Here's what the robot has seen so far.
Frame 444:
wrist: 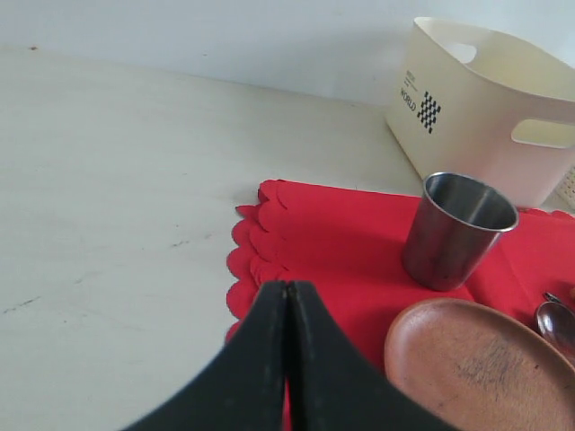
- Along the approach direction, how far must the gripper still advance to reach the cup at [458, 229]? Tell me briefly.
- 198 mm ahead.
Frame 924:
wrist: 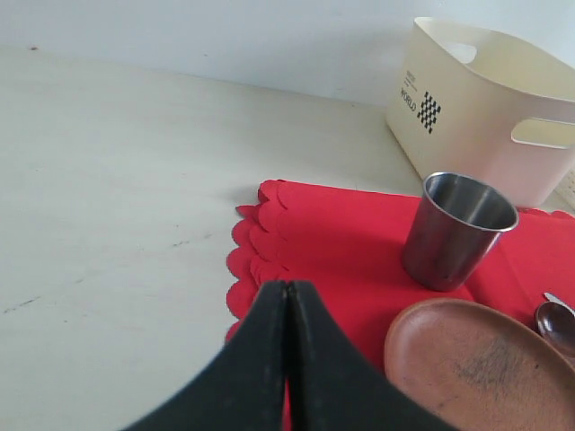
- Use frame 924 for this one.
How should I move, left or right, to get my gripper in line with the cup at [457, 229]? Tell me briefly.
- Right.
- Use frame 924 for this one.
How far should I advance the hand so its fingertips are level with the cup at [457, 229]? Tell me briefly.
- 199 mm forward.
